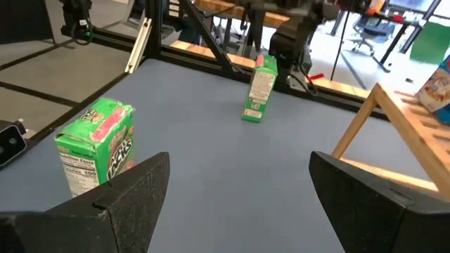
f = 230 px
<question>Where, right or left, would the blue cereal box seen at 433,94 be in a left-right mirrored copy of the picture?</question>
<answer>Left</answer>
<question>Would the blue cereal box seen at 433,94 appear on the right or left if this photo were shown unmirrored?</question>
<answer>Right</answer>
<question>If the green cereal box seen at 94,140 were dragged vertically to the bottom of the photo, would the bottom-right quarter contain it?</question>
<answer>No</answer>
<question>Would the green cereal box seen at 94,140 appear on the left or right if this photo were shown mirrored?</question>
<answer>Right</answer>
